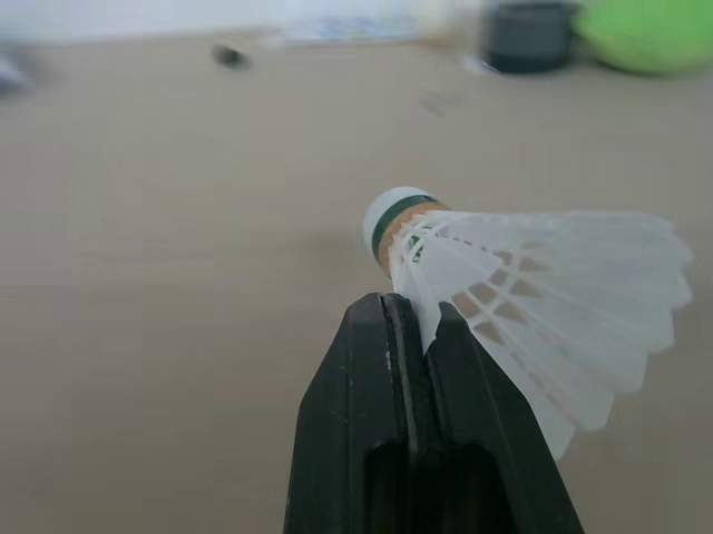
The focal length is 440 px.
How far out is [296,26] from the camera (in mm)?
437

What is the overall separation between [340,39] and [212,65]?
0.12 metres

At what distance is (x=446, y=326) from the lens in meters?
0.07

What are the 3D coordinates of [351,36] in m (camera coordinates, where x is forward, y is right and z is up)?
(0.398, -0.008, 0.212)

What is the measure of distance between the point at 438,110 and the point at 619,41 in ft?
0.44

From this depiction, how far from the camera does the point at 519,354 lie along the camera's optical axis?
11.5 cm

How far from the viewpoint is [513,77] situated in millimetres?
289

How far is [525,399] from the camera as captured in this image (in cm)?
6.5

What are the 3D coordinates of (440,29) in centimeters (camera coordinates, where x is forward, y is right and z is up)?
(37.2, 6.9, 20.4)

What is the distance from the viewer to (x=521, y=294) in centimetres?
12.4

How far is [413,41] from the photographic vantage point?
0.37m

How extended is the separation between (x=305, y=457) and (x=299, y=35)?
437mm

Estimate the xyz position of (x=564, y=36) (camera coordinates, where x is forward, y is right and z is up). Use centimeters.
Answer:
(28.8, 13.6, 15.4)

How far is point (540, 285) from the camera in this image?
4.92 inches

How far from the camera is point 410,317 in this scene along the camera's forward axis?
0.07 metres

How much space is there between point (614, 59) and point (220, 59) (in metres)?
0.31
